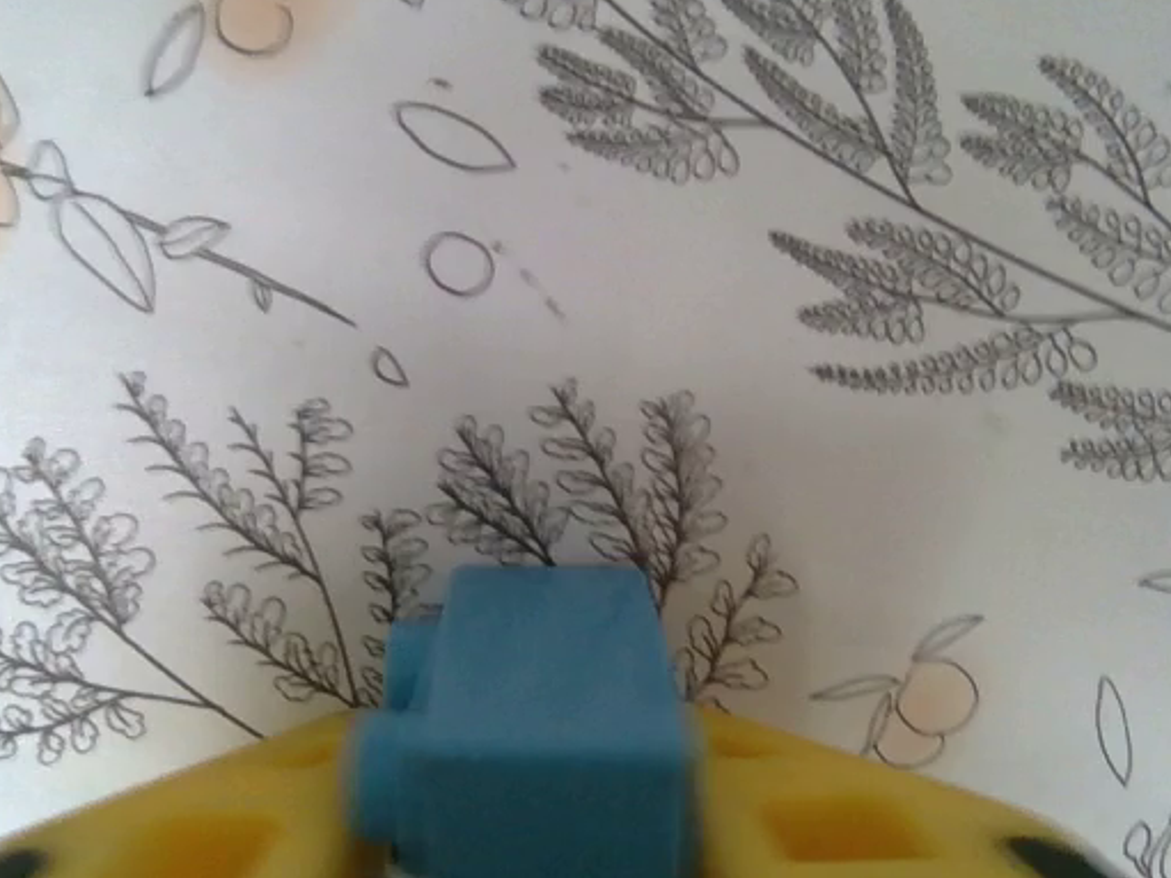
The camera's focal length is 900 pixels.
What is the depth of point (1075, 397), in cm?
9.0
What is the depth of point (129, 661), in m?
0.089
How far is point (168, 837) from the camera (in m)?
0.068
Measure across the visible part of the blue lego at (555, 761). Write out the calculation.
Real size ≈ 2.6 cm
Edges: (351, 761), (695, 761)
Size in the image = 695 - 351 = 344 px
